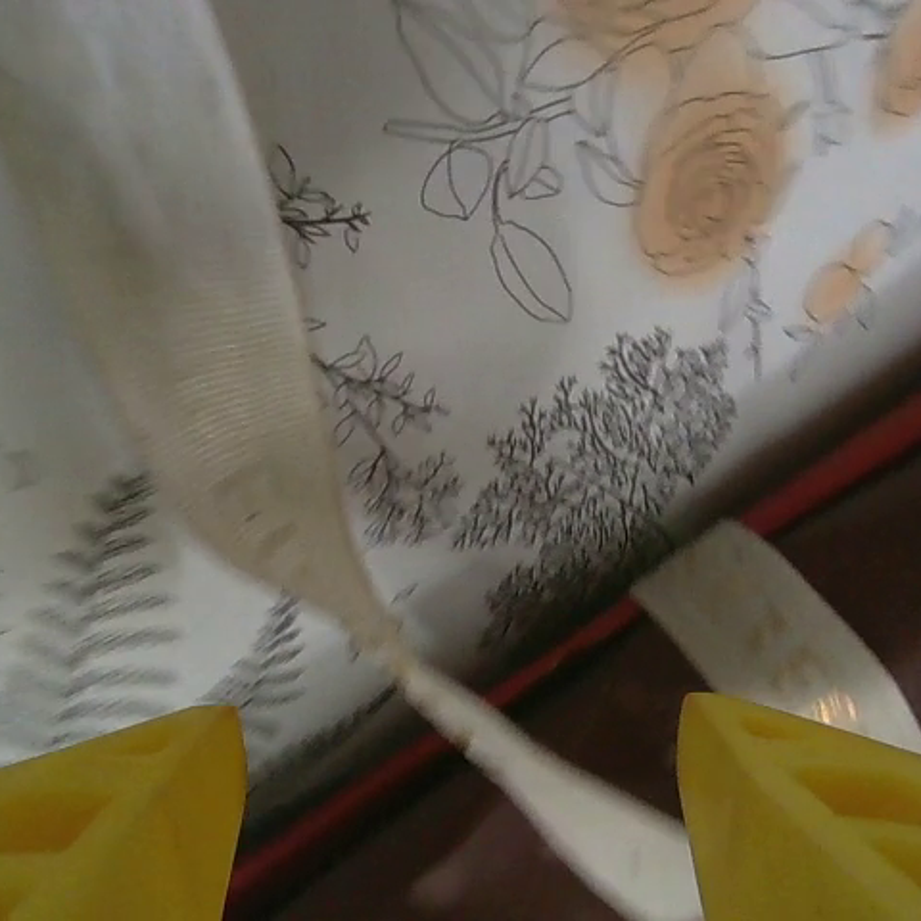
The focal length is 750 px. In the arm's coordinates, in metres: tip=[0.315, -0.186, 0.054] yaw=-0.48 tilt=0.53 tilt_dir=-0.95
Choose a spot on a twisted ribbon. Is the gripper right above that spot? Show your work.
Twisted ribbon: at (206, 346)
Where the gripper would land: (353, 565)
Error right in the image ≈ -0.014 m
Error up in the image ≈ 0.041 m
Image right, in the arm's axes = (cos(yaw), sin(yaw)) = (cos(-0.48), sin(-0.48)) = (0.887, -0.462)
Image up, in the arm's axes = (-sin(yaw), cos(yaw)) = (0.462, 0.887)
Move = error right × image right + error up × image up = -0.014 × (0.887, -0.462) + 0.041 × (0.462, 0.887) = (0.007, 0.043) m
Target = tip + move = (0.315, -0.186) + (0.007, 0.043) = (0.322, -0.143) m
Distance to move = √(0.007² + 0.043²) = 0.044 m
Lined up (within 0.02 m)? 0.044 ≥ 0.02, so no
